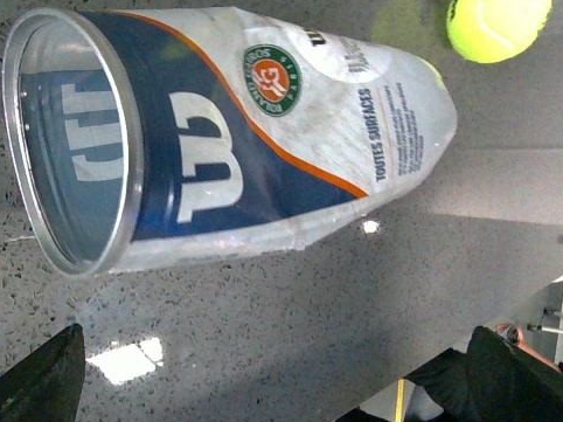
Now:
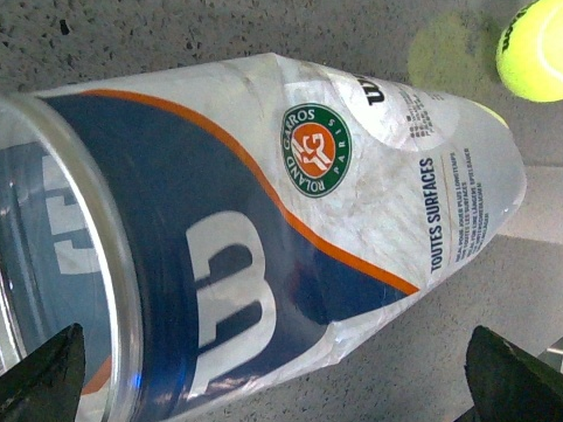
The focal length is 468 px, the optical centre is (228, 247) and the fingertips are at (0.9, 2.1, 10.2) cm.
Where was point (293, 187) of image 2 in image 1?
[255, 105]
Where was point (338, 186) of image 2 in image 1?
[292, 109]
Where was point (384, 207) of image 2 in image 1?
[332, 126]
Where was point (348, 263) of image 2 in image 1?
[305, 169]
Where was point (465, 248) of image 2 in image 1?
[405, 164]
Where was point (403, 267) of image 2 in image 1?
[352, 174]
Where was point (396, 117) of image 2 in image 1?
[336, 56]
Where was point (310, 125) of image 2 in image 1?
[266, 61]
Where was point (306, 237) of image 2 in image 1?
[268, 144]
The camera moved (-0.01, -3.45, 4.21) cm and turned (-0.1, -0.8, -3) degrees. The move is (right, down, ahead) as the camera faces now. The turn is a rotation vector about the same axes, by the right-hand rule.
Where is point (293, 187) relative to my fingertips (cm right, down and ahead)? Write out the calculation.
In image 1: (255, 105)
Lens distortion: small
With the camera's turn undone = (255, 105) rotated by (0.1, 0.8, 3) degrees = (269, 106)
Parallax in y = 106 − 187 = -81 px
Pixels from centre = 106 − 247 = -141 px
Depth = (focal length × move down − pixels from centre × move ahead) ÷ parallax = (468 × (-3.45) − (-141) × 4.21) ÷ (-81) = (-1614.6 − (-593.61)) ÷ (-81) = -1020.99 ÷ (-81) = 12.6 cm
Right of the camera = (x − centre x) × depth ÷ focal length = (293 − 228) × 12.6 ÷ 468 = 1.8 cm
Down from the camera = (y − centre y) × depth ÷ focal length = (187 − 247) × 12.6 ÷ 468 = -1.6 cm
From the fingertips = (right, down, depth) − fingertips = (1.8, -1.6, 12.6) − (0.9, 2.1, 10.2) = (0.9, -3.7, 2.4) cm
Between the fingers? no
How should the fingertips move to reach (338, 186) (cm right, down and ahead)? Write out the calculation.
In image 1: (292, 109)
Lens distortion: small
With the camera's turn undone = (292, 109) rotated by (0.1, 0.8, 3) degrees = (306, 112)
Parallax in y = 112 − 186 = -74 px
Pixels from centre = 112 − 247 = -135 px
Depth = (focal length × move down − pixels from centre × move ahead) ÷ parallax = (468 × (-3.45) − (-135) × 4.21) ÷ (-74) = (-1614.6 − (-568.35)) ÷ (-74) = -1046.25 ÷ (-74) = 14.1 cm
Right of the camera = (x − centre x) × depth ÷ focal length = (338 − 228) × 14.1 ÷ 468 = 3.3 cm
Down from the camera = (y − centre y) × depth ÷ focal length = (186 − 247) × 14.1 ÷ 468 = -1.8 cm
From the fingertips = (right, down, depth) − fingertips = (3.3, -1.8, 14.1) − (0.9, 2.1, 10.2) = (2.4, -3.9, 3.9) cm
Between the fingers? no
